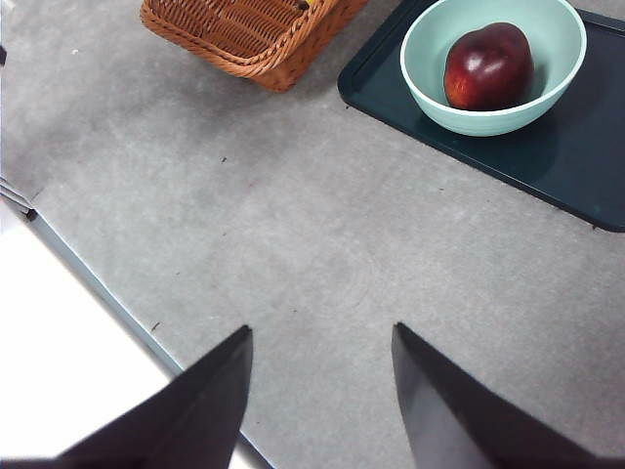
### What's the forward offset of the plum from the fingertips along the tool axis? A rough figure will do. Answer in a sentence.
It's 8 inches.

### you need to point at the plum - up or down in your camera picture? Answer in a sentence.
It's up.

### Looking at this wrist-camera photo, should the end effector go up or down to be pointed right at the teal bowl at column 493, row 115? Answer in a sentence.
Shift up.

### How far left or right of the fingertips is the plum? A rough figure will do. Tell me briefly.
4 inches right, roughly.

